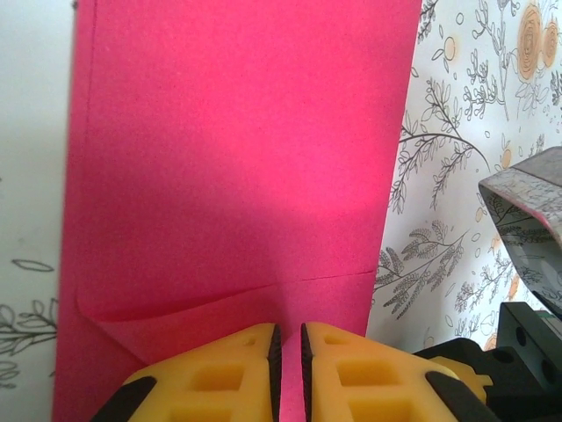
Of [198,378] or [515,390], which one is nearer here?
[198,378]

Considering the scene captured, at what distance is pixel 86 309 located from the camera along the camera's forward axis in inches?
2.48

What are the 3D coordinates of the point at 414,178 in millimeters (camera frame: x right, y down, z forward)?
(50, -13, 132)

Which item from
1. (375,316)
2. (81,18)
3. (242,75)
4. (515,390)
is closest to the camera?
(81,18)

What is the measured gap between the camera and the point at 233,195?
0.080m

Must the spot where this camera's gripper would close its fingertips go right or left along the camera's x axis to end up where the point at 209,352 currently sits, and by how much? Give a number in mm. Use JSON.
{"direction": "left", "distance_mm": 18}

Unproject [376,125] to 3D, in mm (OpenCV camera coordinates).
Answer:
(30, -28, 111)

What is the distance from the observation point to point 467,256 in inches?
7.08

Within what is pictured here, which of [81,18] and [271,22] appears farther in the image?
[271,22]

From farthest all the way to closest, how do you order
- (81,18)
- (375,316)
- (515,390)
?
(375,316) > (515,390) > (81,18)

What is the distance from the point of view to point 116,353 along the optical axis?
0.068 metres

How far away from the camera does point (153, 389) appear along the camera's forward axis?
60mm

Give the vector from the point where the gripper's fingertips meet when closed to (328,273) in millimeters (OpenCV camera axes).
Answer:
(12, -15, 12)

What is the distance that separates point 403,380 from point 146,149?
6.5 cm

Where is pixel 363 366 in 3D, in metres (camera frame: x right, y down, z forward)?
(0.017, 0.032, 0.070)

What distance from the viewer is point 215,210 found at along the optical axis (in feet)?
0.255

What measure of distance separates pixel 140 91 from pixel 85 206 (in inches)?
0.91

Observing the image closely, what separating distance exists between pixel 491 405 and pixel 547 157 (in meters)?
0.075

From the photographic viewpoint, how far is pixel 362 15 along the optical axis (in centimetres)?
9.8

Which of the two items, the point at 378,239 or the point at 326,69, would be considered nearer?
the point at 326,69

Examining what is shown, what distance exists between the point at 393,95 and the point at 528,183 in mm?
50

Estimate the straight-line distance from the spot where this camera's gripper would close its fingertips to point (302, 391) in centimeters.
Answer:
2.6

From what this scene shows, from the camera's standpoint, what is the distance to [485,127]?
6.66 inches

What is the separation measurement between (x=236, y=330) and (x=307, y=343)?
19 mm

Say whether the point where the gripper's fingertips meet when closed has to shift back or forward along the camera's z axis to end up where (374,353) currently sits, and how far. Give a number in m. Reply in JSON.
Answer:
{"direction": "back", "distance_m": 0.023}

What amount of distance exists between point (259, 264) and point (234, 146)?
0.100 feet

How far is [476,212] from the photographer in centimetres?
17.9
